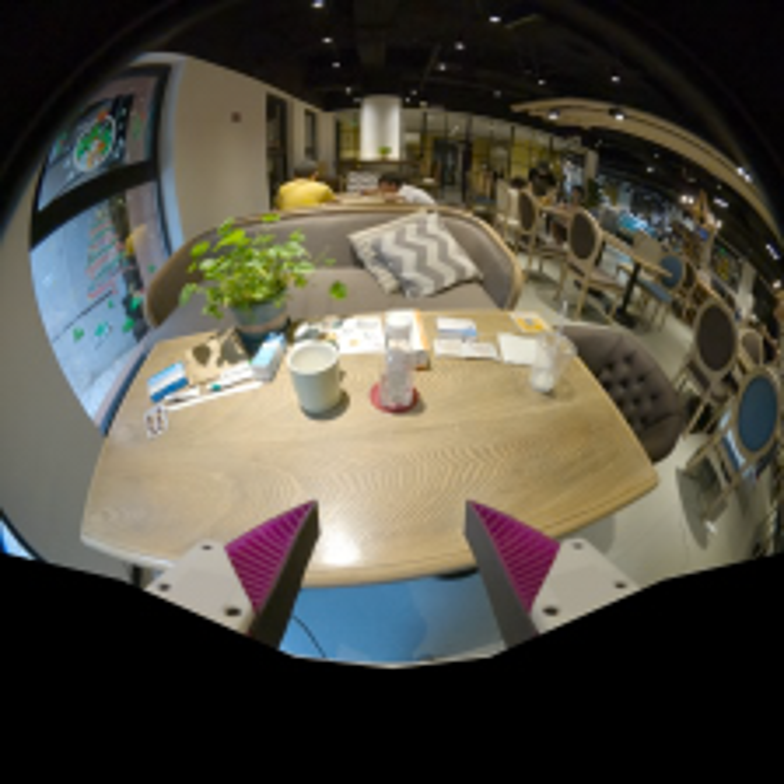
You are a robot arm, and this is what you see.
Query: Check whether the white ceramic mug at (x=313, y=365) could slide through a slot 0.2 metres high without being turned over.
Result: yes
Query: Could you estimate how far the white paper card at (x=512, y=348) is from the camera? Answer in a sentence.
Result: It's about 0.687 metres away.
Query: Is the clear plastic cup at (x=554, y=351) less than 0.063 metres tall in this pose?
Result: no
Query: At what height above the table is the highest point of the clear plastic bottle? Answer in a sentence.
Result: Its top is 0.166 metres up.
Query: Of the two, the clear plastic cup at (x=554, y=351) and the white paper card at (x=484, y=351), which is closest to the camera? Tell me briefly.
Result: Looks like the clear plastic cup.
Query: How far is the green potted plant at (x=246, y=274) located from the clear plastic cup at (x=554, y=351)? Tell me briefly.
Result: Roughly 0.629 metres.
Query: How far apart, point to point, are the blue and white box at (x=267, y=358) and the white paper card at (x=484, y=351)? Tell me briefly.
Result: Approximately 0.471 metres.
